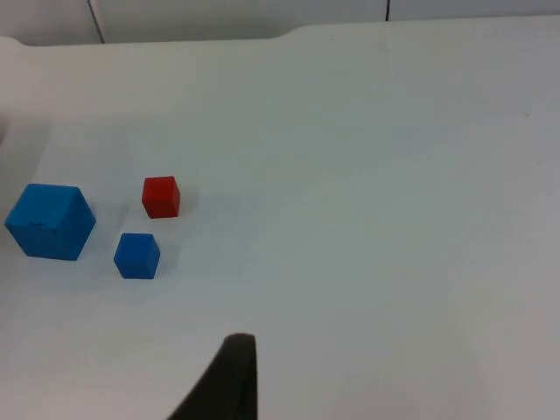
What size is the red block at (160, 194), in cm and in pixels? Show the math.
True size ≈ 3.9 cm
Edges: (159, 176), (162, 217)
Size in pixels = √((162 - 159)² + (217 - 176)²) = 41 px
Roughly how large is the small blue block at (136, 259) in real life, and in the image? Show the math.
True size ≈ 3.9 cm
Edges: (135, 277), (138, 233)
Size in pixels = √((138 - 135)² + (277 - 233)²) = 44 px
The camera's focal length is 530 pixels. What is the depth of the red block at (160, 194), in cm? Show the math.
Distance from the camera = focal length × true size / size in pixels = 530 × 3.9 / 41 = 50.4 cm
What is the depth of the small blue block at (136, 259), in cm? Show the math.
Distance from the camera = focal length × true size / size in pixels = 530 × 3.9 / 44 = 47.0 cm
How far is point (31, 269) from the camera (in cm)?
49.4
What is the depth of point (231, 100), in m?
0.64
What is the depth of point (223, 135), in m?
0.60
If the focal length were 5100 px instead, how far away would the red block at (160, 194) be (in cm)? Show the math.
Distance from the camera = focal length × true size / size in pixels = 5100 × 3.9 / 41 = 485.1 cm
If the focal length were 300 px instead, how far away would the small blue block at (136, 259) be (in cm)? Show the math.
Distance from the camera = focal length × true size / size in pixels = 300 × 3.9 / 44 = 26.6 cm
